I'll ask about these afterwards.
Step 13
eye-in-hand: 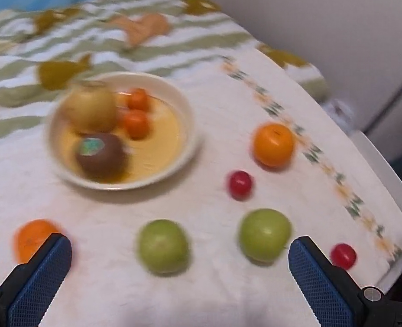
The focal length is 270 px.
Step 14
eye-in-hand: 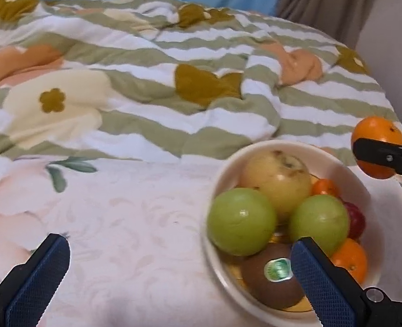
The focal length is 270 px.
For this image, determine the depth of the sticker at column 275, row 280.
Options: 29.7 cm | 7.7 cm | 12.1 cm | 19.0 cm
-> 19.0 cm
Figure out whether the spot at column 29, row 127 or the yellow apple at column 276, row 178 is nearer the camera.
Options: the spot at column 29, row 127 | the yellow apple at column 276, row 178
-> the yellow apple at column 276, row 178
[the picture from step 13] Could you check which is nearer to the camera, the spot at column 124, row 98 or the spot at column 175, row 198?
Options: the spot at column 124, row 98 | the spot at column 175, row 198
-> the spot at column 175, row 198
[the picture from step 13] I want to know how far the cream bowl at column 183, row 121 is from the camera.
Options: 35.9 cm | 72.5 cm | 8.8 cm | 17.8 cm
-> 35.9 cm
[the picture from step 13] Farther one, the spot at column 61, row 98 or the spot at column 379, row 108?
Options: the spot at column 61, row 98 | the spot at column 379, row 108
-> the spot at column 379, row 108
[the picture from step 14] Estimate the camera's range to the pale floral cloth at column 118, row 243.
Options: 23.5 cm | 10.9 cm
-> 23.5 cm
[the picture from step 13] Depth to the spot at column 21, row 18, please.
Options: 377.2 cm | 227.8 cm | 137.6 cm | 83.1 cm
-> 83.1 cm
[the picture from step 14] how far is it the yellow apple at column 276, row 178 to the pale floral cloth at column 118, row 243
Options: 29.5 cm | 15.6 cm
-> 15.6 cm
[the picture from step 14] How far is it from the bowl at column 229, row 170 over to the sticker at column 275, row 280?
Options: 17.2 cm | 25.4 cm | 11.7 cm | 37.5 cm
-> 11.7 cm
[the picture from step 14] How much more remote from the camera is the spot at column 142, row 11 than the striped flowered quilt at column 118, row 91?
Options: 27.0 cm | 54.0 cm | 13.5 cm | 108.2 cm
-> 27.0 cm
